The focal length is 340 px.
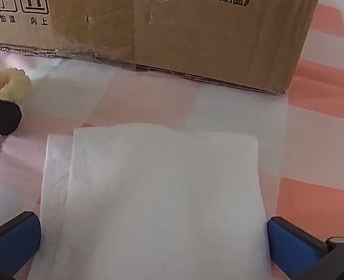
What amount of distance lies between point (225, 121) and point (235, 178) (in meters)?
0.05

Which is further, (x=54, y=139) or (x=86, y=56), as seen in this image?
(x=86, y=56)

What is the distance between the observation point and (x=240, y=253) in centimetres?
13.2

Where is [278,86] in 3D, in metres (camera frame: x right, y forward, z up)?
(0.066, 0.206, 0.033)

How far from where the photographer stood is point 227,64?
0.20 m

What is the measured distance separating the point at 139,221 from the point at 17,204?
0.206ft

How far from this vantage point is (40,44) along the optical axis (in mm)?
222

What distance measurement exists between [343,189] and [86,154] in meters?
0.14

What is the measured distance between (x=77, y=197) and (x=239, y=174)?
74mm

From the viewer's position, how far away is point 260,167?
181 mm

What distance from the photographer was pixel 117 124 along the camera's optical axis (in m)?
0.19

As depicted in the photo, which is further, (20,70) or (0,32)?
(0,32)

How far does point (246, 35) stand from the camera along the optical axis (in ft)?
0.60

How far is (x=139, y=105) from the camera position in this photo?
0.20 meters

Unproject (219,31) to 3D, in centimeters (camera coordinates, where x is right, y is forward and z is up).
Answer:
(2.7, 18.7, 6.1)

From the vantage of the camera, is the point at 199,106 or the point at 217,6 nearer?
the point at 217,6

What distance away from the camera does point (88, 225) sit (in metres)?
0.14
